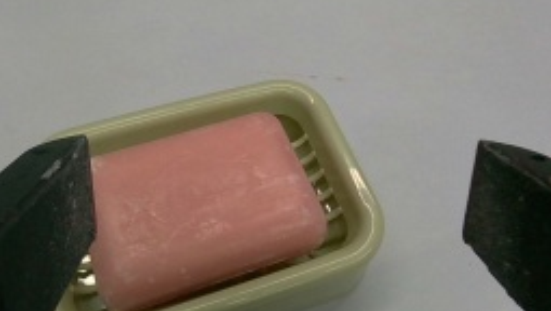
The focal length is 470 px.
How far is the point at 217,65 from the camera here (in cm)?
24.1

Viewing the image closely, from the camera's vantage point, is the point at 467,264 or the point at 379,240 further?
the point at 467,264

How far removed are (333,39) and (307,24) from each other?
1.8cm

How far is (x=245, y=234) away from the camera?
151mm

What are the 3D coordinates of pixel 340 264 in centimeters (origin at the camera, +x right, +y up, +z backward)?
(2.1, -3.6, -16.1)

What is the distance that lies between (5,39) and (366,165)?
0.198 meters

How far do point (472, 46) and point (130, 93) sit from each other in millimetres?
185

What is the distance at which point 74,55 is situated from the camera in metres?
0.236

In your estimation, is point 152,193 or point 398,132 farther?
point 398,132

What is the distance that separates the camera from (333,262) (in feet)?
0.528

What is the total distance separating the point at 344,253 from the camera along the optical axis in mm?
163

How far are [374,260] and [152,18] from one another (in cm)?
17.1

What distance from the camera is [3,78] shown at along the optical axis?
0.224 m

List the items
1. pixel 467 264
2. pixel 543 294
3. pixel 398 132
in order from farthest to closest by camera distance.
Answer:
pixel 398 132 → pixel 467 264 → pixel 543 294

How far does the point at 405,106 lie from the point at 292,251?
0.373 ft

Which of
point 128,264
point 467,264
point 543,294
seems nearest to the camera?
point 543,294

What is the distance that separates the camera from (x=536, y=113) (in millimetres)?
244

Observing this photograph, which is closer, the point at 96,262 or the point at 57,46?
the point at 96,262

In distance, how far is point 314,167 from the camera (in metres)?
0.198

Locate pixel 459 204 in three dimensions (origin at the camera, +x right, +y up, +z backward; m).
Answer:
(0.079, -0.021, -0.213)

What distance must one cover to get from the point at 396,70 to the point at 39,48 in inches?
7.41

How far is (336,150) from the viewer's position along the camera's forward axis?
0.604ft

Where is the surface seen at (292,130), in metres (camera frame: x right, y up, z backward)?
(0.007, 0.011, -0.203)
